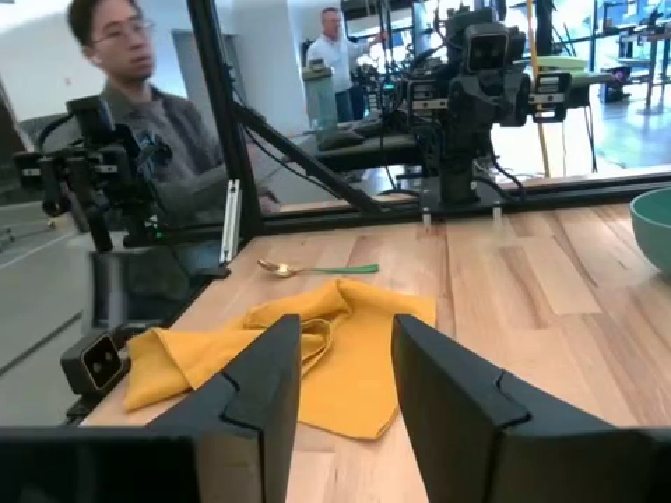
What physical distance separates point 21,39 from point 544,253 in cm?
550.7

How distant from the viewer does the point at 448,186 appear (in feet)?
2.410

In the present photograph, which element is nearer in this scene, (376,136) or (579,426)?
(579,426)

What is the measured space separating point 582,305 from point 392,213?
355 millimetres

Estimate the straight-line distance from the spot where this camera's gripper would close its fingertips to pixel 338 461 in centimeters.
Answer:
24.4

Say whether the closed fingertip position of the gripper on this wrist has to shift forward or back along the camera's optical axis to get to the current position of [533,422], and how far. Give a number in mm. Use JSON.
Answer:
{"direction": "back", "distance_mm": 51}

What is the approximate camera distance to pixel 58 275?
3.240 m

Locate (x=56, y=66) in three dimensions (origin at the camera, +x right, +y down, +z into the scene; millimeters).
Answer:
(-2843, -1890, 4411)

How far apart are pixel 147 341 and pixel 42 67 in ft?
17.118

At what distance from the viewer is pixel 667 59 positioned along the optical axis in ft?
14.833

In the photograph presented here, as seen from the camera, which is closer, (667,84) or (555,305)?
(555,305)

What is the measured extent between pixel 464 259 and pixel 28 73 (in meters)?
5.363

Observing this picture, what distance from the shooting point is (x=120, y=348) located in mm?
489

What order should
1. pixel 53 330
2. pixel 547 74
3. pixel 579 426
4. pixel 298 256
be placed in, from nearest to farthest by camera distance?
pixel 579 426 → pixel 547 74 → pixel 298 256 → pixel 53 330

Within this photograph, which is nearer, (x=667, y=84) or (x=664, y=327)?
(x=664, y=327)

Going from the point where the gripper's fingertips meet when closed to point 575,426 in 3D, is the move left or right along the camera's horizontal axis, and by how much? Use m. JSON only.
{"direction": "right", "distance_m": 0.026}

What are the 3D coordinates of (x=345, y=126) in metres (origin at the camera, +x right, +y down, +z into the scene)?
(0.027, -0.353, 1.281)

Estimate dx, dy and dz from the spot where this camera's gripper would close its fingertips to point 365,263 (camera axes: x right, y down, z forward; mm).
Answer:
(36, -3, 517)

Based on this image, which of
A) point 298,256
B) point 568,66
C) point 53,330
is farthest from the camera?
point 53,330

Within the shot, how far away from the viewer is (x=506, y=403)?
0.211ft

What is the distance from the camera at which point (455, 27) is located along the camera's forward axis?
1.952 ft

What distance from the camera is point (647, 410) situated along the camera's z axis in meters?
0.323

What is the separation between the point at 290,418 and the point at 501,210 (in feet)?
2.247

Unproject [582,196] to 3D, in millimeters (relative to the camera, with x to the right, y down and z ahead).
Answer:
(370, -83, 700)

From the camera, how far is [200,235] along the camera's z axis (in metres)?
0.837

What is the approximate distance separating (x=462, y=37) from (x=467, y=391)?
24.39 inches

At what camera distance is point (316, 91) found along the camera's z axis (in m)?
1.299
